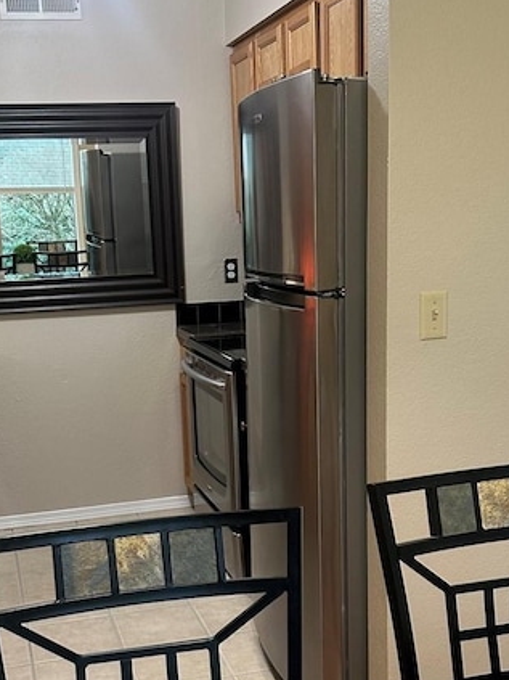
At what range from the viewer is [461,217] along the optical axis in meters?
2.32

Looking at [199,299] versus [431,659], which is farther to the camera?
[199,299]

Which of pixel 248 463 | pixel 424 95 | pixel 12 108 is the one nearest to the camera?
pixel 424 95

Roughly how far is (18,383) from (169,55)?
5.44 ft

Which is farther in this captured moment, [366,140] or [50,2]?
[50,2]

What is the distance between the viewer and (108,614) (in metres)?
3.39

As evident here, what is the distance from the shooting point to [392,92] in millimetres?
2225

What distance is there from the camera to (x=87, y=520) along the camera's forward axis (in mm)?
4511

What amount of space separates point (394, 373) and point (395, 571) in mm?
828

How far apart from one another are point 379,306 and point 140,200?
2.41 m

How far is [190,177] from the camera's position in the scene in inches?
178

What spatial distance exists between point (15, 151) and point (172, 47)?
2.84 ft

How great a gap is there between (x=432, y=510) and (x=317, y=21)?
7.46ft

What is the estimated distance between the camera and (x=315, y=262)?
2.36 meters

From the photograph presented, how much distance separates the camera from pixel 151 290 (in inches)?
177

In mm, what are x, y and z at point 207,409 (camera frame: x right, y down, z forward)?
(-199, 297, 4009)

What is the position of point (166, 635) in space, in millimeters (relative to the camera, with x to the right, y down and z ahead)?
(-312, 1045, 3243)

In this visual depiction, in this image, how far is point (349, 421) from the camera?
2.42 meters

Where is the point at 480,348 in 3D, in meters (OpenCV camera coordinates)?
(0.56, 0.02, 2.38)

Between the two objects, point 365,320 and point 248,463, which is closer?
point 365,320

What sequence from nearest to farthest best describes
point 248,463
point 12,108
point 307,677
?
point 307,677 < point 248,463 < point 12,108

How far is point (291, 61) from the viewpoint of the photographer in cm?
367

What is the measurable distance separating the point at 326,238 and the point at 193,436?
2.20 m
